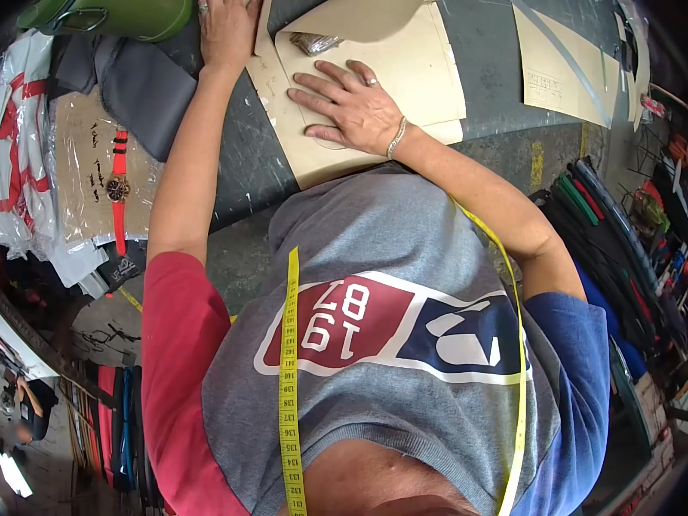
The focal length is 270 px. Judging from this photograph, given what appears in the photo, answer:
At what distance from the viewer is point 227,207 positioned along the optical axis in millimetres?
406

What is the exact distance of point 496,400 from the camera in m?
0.15

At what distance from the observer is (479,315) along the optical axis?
209 mm

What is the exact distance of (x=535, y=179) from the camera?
1606 millimetres

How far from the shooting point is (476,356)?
17.7 cm

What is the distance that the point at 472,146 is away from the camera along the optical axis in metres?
1.37

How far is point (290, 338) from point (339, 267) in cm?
9.8

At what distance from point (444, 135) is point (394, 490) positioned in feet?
1.54

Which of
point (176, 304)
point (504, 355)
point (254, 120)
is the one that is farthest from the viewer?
point (254, 120)

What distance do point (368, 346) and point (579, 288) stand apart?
254 millimetres

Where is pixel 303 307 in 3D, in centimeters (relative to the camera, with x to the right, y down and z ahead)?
(-3.5, 4.3, 22.6)

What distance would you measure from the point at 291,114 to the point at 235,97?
89 millimetres

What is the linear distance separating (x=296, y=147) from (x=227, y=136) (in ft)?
0.35

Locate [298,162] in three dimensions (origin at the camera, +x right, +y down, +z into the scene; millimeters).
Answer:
(-69, -148, 385)

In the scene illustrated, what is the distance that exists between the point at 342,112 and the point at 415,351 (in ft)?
0.98

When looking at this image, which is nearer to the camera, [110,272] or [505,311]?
[505,311]

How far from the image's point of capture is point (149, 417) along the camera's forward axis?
0.466ft

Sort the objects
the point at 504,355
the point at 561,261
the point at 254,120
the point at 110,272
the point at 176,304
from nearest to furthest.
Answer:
the point at 504,355 → the point at 176,304 → the point at 561,261 → the point at 254,120 → the point at 110,272

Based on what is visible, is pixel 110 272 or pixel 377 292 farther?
pixel 110 272

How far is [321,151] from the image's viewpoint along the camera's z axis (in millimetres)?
381

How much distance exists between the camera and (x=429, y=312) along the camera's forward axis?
9.29 inches

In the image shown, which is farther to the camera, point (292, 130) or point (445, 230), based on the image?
point (292, 130)

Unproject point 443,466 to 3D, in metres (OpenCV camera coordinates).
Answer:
(0.061, 0.123, 0.112)
